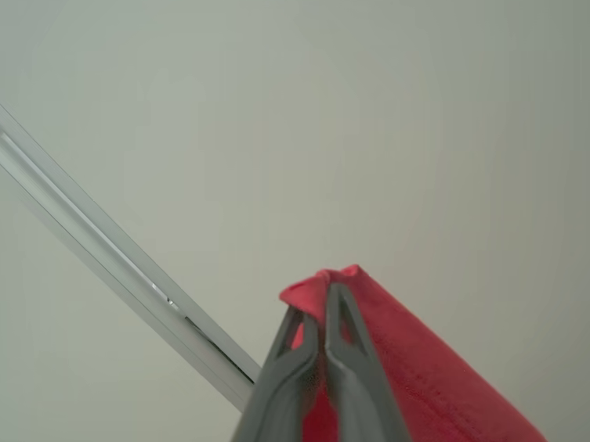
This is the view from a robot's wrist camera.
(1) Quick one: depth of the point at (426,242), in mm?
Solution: approx. 437 millimetres
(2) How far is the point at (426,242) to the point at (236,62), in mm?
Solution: approx. 288 millimetres
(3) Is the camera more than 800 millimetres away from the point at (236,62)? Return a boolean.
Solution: false
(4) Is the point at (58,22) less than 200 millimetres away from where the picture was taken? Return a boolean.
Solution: false
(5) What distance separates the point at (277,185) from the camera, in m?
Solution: approx. 0.465 metres
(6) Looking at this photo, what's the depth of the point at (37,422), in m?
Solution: approx. 0.653 metres
